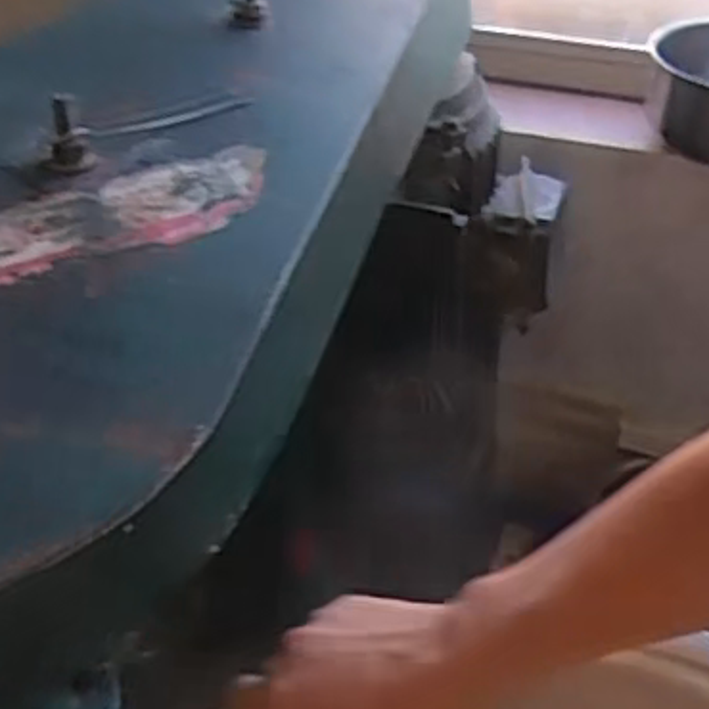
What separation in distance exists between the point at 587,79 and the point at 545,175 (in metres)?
0.23

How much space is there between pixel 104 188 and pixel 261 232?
83 mm

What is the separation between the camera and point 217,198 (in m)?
0.54

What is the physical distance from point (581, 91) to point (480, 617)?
0.75 m

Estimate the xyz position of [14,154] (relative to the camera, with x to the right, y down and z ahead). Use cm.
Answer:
(-17.0, -10.2, 56.8)

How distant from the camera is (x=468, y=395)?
124.7 cm

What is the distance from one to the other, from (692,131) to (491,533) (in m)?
0.53

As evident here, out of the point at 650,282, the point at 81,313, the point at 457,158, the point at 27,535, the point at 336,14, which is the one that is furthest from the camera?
the point at 650,282

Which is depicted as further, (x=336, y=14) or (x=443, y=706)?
(x=336, y=14)

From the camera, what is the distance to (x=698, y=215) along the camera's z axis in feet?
3.37

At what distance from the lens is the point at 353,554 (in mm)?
1267

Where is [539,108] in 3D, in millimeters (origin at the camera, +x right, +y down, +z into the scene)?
(194, -259, 1131)

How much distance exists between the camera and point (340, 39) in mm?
676

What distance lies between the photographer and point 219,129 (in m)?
0.59

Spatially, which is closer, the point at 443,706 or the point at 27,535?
the point at 27,535

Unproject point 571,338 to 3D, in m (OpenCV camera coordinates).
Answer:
(0.240, -0.018, 1.208)

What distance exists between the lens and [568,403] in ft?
4.11

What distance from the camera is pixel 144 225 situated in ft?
1.72

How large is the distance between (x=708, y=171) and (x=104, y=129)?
0.62 metres

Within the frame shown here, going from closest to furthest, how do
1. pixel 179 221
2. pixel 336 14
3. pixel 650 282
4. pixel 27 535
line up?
pixel 27 535
pixel 179 221
pixel 336 14
pixel 650 282

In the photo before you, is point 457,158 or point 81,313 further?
point 457,158

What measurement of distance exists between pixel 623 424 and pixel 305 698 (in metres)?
0.82

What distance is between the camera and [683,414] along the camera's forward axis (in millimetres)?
1250
